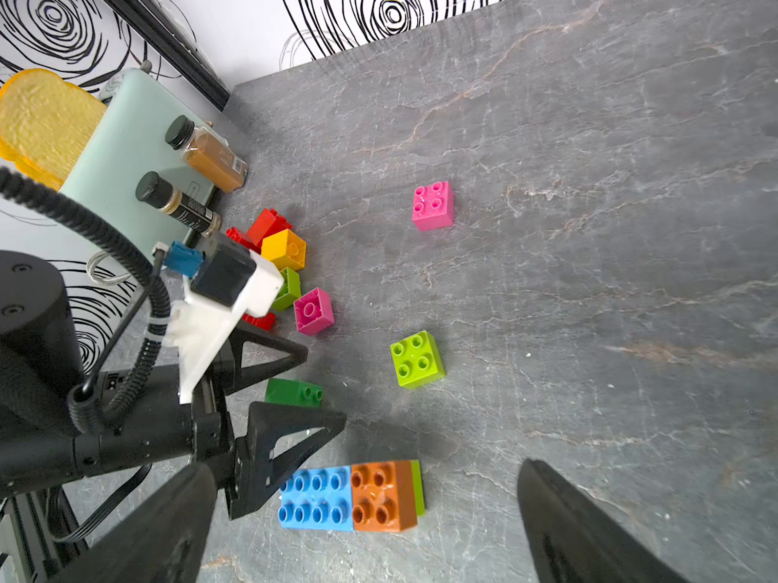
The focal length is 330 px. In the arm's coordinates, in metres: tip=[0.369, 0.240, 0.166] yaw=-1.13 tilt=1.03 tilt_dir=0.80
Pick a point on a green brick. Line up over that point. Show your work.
Green brick: pixel (418, 364)
Going straight down, the gripper lands at: (486, 475)
Error right in the image: about -0.033 m
Error up in the image: about 0.066 m
Image right, in the arm's axes = (cos(yaw), sin(yaw)) = (cos(-1.13), sin(-1.13)) = (0.427, -0.904)
Image up, in the arm's axes = (-sin(yaw), cos(yaw)) = (0.904, 0.427)
Move = error right * image right + error up * image up = -0.033 * (0.427, -0.904) + 0.066 * (0.904, 0.427) = (0.046, 0.058) m
Target = tip + move = (0.369, 0.240) + (0.046, 0.058) = (0.415, 0.298) m
Distance to move = sqrt(0.046^2 + 0.058^2) = 0.074 m
Lined up before the move (within 0.02 m)? 0.074 >= 0.02, so no
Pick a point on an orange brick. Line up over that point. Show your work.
Orange brick: pixel (382, 482)
Going straight down, the gripper lands at: (486, 475)
Error right in the image: about -0.050 m
Error up in the image: about -0.004 m
Image right, in the arm's axes = (cos(yaw), sin(yaw)) = (cos(-1.13), sin(-1.13)) = (0.427, -0.904)
Image up, in the arm's axes = (-sin(yaw), cos(yaw)) = (0.904, 0.427)
Move = error right * image right + error up * image up = -0.050 * (0.427, -0.904) + (-0.004) * (0.904, 0.427) = (-0.025, 0.043) m
Target = tip + move = (0.369, 0.240) + (-0.025, 0.043) = (0.344, 0.283) m
Distance to move = sqrt((-0.025)^2 + 0.043^2) = 0.050 m
Lined up before the move (within 0.02 m)? 0.050 >= 0.02, so no
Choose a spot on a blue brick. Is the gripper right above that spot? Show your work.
Blue brick: pixel (317, 491)
Going straight down, the gripper lands at: (486, 475)
Error right in the image: about -0.100 m
Error up in the image: about -0.010 m
Image right, in the arm's axes = (cos(yaw), sin(yaw)) = (cos(-1.13), sin(-1.13)) = (0.427, -0.904)
Image up, in the arm's axes = (-sin(yaw), cos(yaw)) = (0.904, 0.427)
Move = error right * image right + error up * image up = -0.100 * (0.427, -0.904) + (-0.010) * (0.904, 0.427) = (-0.052, 0.086) m
Target = tip + move = (0.369, 0.240) + (-0.052, 0.086) = (0.317, 0.326) m
Distance to move = sqrt((-0.052)^2 + 0.086^2) = 0.100 m
Lined up (within 0.02 m)? 0.100 >= 0.02, so no
